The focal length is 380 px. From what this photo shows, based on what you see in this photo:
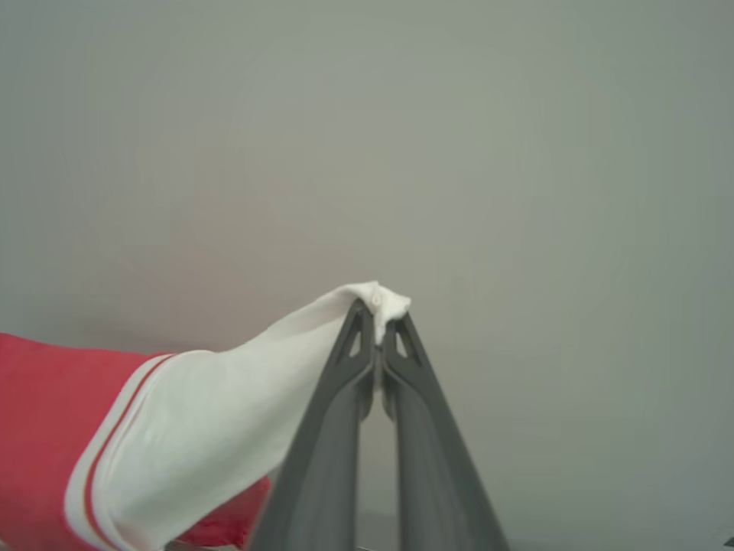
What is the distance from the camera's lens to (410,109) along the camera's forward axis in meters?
0.29

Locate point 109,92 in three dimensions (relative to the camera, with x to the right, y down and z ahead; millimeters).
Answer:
(-212, -151, 299)

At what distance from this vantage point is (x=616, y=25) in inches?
10.59

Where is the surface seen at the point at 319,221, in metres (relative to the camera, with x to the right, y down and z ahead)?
(-0.039, -0.044, 0.306)

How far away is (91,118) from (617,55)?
41.0 centimetres

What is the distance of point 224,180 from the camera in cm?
29.9

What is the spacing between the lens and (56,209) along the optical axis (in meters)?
0.33

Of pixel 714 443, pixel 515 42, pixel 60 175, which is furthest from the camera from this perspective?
pixel 714 443

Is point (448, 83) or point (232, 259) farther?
point (232, 259)

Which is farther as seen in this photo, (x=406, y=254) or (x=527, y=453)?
(x=527, y=453)

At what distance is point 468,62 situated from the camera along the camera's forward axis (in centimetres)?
28.7

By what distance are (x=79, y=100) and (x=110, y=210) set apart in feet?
0.30

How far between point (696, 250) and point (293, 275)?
32.2 centimetres

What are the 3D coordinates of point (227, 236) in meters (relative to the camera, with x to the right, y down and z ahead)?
(-0.121, -0.034, 0.323)

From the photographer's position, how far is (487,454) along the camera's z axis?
0.41 metres

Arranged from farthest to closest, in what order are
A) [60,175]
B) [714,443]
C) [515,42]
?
[714,443]
[60,175]
[515,42]

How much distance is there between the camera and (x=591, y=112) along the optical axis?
28.3 centimetres

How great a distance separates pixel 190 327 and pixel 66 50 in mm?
266

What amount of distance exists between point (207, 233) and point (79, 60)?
0.18 meters

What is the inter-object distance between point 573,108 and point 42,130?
426 mm

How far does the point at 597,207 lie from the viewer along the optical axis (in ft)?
0.94

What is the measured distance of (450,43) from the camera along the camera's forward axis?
286mm

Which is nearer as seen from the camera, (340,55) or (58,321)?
(340,55)
